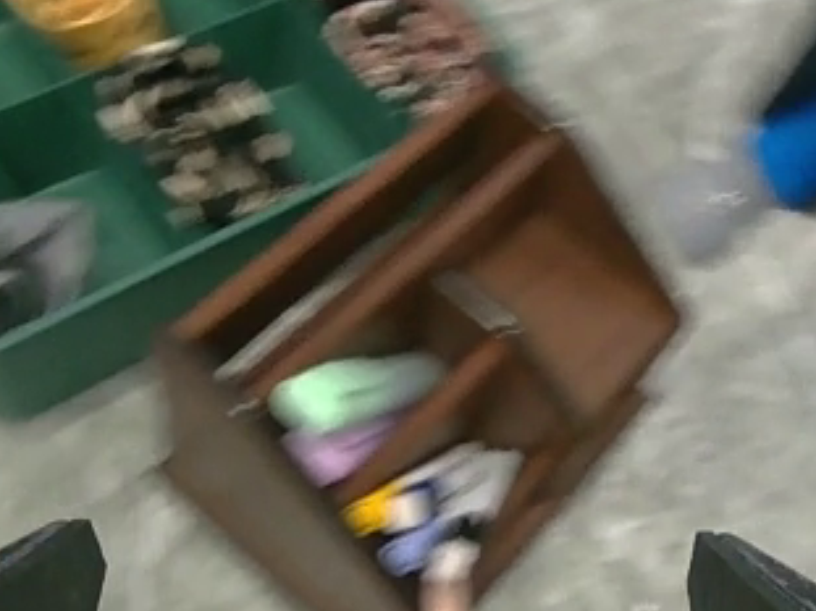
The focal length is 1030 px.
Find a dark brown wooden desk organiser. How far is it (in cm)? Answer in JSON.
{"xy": [523, 279], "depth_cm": 43.8}
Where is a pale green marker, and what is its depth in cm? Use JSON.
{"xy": [337, 394], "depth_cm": 33.8}
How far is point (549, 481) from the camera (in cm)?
44.4
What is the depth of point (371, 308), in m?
0.370
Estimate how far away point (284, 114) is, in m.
0.559
